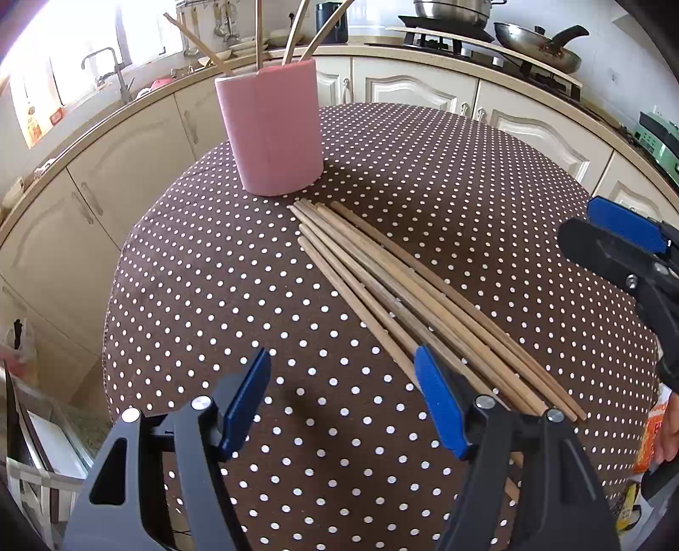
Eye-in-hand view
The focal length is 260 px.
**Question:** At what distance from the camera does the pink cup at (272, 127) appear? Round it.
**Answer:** 7 inches.

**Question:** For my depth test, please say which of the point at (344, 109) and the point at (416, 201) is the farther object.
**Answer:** The point at (344, 109).

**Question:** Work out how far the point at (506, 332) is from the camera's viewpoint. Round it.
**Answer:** 5 inches.

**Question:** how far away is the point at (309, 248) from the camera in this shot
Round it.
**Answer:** 7 inches.

